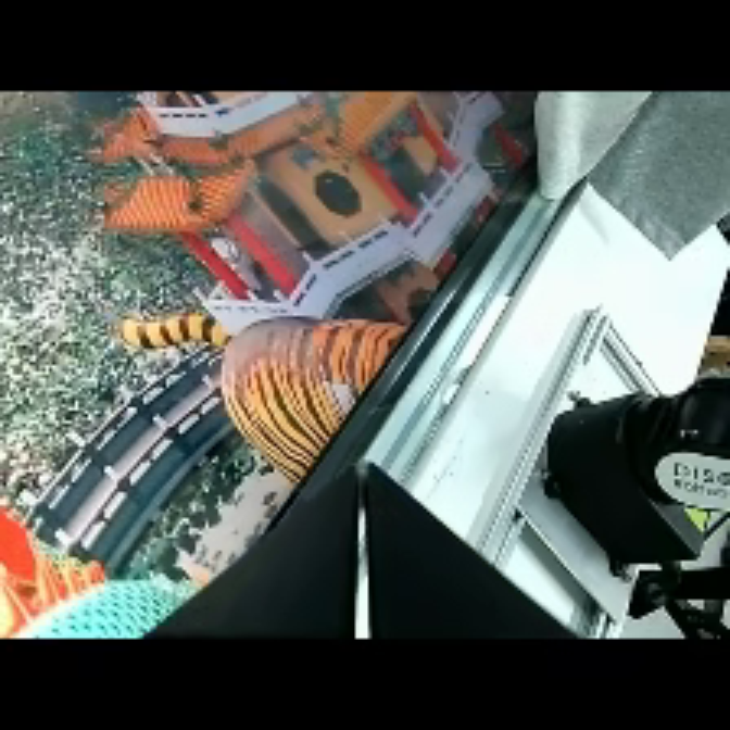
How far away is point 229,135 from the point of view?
0.511 meters

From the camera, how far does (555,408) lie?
0.656 m

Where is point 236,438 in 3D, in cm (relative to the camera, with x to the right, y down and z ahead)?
(-6.0, 3.5, 45.3)

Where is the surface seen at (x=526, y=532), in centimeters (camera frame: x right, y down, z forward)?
(14.5, 12.1, 61.0)

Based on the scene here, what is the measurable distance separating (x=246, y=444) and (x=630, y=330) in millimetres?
487

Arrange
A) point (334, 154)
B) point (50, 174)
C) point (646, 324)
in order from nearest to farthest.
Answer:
point (50, 174)
point (334, 154)
point (646, 324)

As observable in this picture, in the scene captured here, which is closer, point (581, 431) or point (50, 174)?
point (50, 174)

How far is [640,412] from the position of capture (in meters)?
0.575

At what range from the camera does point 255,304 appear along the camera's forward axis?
489mm

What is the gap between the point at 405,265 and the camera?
597 millimetres

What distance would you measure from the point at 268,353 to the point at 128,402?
103 mm

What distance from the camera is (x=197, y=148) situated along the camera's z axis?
1.606ft

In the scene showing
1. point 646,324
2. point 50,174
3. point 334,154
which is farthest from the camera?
point 646,324

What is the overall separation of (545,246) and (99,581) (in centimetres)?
52.3

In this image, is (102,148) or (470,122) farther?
(470,122)

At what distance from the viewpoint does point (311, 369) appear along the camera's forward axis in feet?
1.660

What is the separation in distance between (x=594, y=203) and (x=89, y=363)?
588mm

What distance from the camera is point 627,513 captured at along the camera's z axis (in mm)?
589

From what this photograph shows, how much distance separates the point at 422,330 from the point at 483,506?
140 mm

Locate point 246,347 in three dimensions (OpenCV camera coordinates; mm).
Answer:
(-57, -19, 475)

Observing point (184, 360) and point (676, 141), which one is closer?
point (184, 360)

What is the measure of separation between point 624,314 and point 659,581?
0.856 ft

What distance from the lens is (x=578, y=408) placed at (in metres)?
0.653
